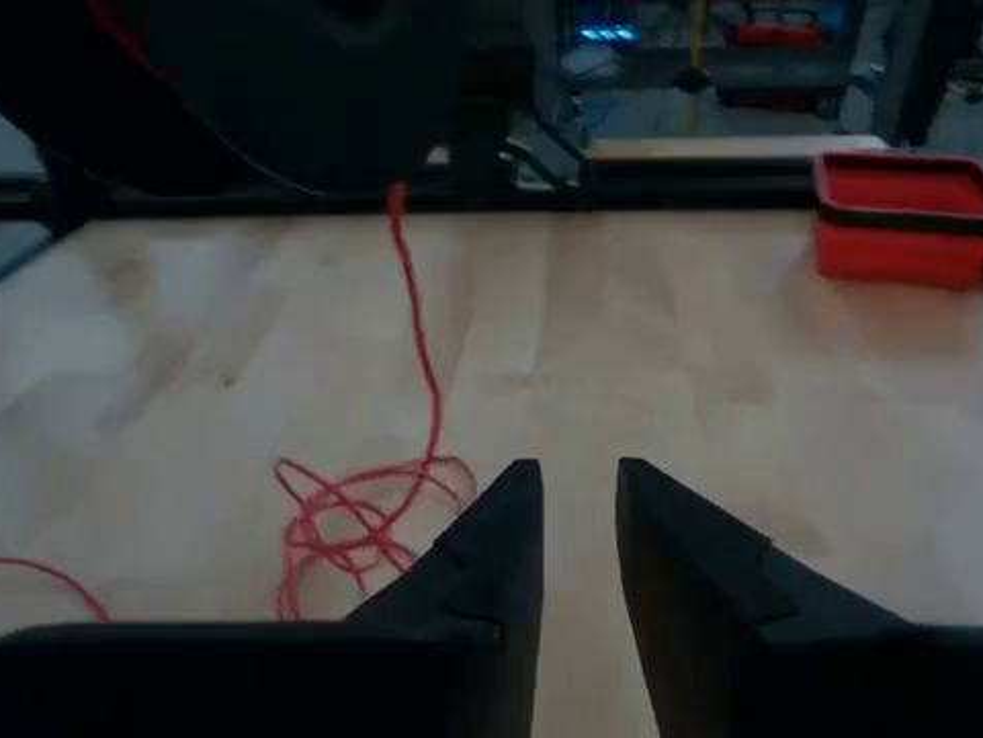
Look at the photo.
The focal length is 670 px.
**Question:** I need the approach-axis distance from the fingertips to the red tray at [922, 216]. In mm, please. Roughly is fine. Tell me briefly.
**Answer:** Estimated 312mm.

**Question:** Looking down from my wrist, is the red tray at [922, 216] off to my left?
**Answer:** No.

